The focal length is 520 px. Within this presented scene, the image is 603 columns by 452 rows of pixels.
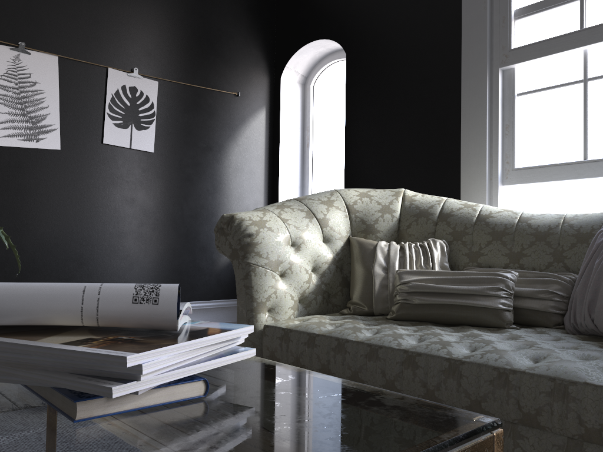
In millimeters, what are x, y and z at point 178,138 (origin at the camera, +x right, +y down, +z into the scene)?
(-1005, -801, 4272)

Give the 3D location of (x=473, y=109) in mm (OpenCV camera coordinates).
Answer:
(1085, -802, 3289)

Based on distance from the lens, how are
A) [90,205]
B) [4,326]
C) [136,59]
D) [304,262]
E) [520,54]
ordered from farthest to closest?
[136,59] > [90,205] > [520,54] > [304,262] > [4,326]

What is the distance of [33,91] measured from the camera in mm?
3525

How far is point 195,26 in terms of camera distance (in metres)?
4.39

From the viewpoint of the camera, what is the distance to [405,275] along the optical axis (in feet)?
7.84

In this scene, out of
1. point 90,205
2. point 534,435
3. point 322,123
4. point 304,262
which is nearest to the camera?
point 534,435

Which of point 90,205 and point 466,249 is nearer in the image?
point 466,249

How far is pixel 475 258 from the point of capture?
2605mm

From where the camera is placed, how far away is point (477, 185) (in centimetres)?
325

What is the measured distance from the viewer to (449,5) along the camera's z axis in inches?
142

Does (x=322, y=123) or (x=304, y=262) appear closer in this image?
(x=304, y=262)

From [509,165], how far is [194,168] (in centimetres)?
247

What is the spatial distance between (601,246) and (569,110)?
1.26 meters

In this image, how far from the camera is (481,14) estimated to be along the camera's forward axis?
3.27 m

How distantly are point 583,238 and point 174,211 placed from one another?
2.99 meters

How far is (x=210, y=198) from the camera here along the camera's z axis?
4472 millimetres

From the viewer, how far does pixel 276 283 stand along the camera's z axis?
2.50 metres

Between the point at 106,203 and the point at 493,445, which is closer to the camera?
the point at 493,445

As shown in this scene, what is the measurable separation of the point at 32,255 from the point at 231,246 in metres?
1.76

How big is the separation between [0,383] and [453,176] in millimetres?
3233

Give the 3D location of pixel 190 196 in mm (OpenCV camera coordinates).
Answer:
(-923, -334, 4339)

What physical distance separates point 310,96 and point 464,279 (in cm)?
325
